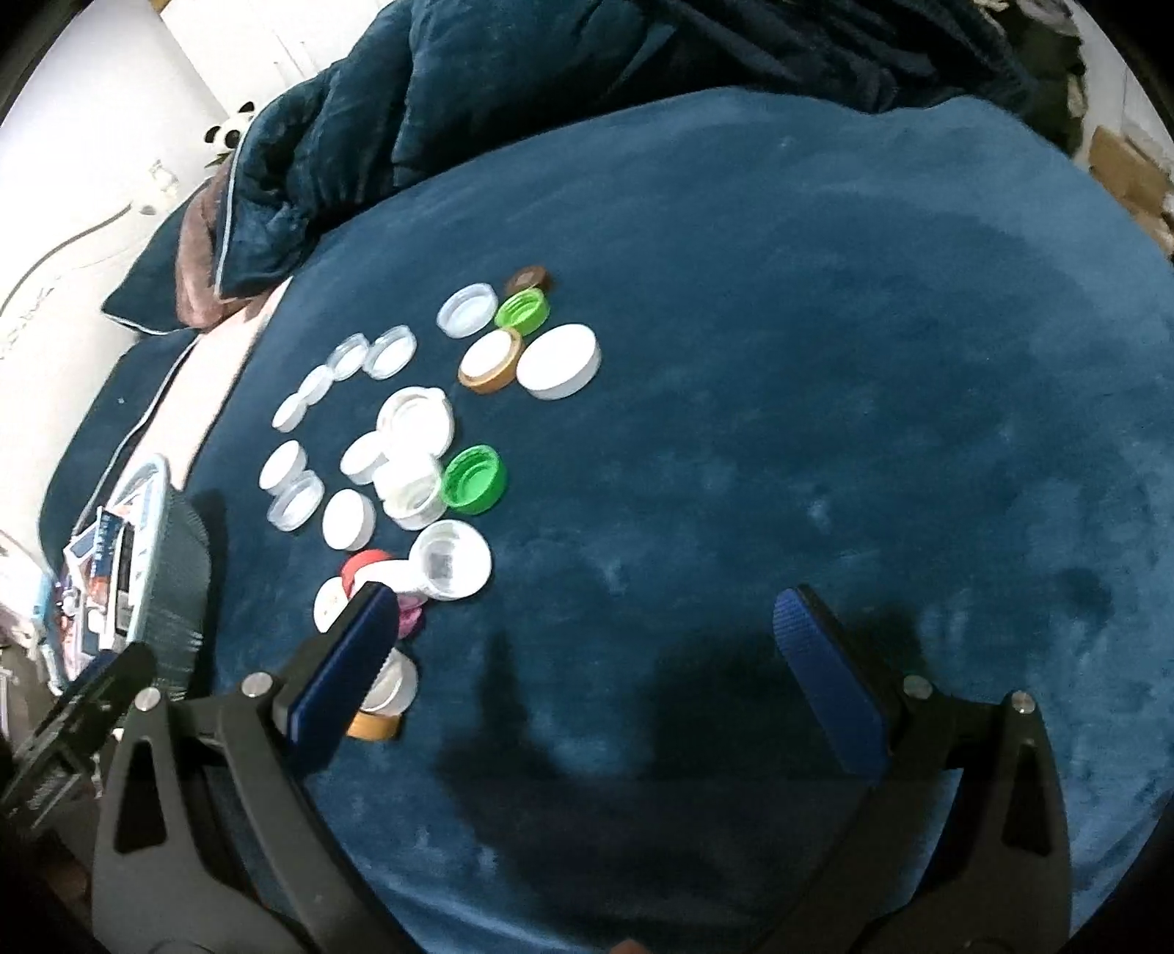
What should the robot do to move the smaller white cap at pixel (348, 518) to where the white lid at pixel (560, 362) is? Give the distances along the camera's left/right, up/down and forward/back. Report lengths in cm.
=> right by 10.8, up by 7.6, forward by 0.3
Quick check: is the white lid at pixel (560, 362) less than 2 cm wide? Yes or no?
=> No
